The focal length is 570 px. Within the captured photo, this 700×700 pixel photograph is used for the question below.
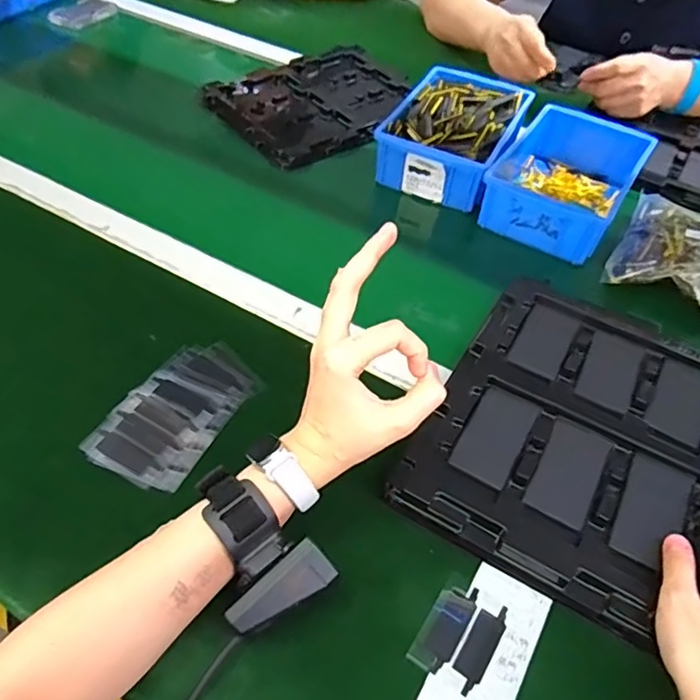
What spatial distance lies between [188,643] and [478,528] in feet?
0.677

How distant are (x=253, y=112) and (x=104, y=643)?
687 mm

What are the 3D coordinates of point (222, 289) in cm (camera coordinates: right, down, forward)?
(-12.6, -5.8, 55.9)

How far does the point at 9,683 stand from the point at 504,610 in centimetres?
29.7

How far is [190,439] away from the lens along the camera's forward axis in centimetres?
44.3

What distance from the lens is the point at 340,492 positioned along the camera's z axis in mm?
404

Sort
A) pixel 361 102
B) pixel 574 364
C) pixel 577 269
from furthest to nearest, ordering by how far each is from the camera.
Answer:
pixel 361 102, pixel 577 269, pixel 574 364

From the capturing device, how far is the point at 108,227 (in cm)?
61.8

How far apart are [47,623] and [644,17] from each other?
44.08 inches

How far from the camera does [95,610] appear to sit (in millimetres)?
303

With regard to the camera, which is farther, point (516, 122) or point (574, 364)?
point (516, 122)

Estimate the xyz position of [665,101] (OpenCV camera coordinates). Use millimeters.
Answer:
(434, -340, 831)

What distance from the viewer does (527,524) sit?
1.279 ft

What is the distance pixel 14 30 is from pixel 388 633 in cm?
107.6

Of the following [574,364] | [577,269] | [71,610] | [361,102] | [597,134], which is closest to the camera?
[71,610]

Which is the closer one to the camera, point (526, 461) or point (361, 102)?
point (526, 461)

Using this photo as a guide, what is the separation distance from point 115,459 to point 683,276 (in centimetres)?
55.1

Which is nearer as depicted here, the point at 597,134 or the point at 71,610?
the point at 71,610

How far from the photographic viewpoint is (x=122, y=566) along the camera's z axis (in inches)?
12.81

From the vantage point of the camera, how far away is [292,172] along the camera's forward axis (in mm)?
731

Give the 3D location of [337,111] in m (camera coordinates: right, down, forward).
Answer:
(-0.019, -0.327, 0.813)

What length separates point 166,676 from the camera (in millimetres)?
329

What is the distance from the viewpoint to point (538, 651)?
359 millimetres
